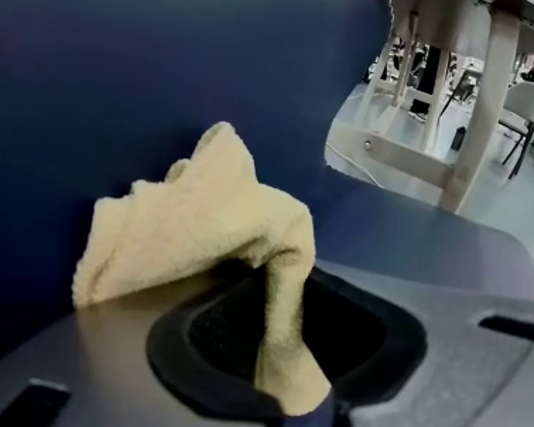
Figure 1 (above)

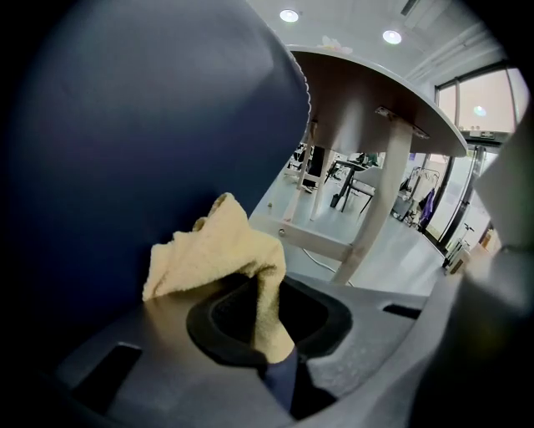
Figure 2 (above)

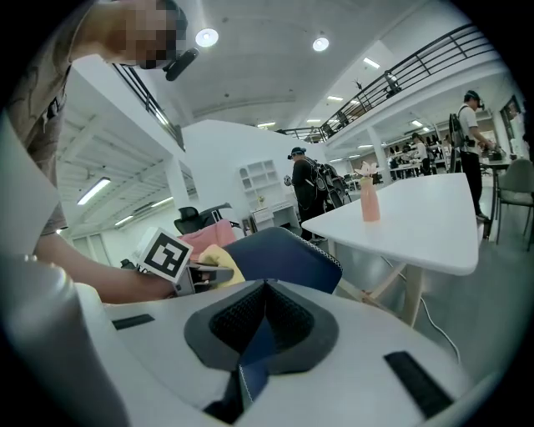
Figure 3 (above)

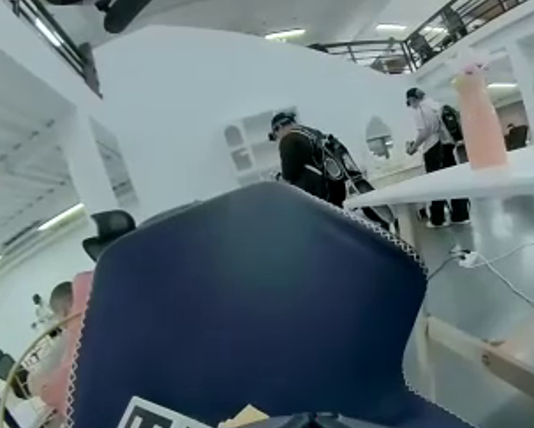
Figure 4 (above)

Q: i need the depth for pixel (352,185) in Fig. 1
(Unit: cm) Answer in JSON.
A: {"result_cm": 27.5}
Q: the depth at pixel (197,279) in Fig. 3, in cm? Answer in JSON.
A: {"result_cm": 20.0}
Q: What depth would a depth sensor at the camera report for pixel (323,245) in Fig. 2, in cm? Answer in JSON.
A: {"result_cm": 26.4}
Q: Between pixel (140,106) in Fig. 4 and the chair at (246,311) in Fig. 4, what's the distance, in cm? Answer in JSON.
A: {"result_cm": 339.6}
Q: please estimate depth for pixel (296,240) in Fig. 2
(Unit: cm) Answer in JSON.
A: {"result_cm": 27.8}
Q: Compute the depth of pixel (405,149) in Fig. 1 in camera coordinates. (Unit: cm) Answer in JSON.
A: {"result_cm": 34.0}
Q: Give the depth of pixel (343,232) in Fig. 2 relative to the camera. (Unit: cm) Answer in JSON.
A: {"result_cm": 128.4}
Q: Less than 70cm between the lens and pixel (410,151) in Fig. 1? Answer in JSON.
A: {"result": true}
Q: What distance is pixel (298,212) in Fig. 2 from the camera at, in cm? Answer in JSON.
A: {"result_cm": 147.1}
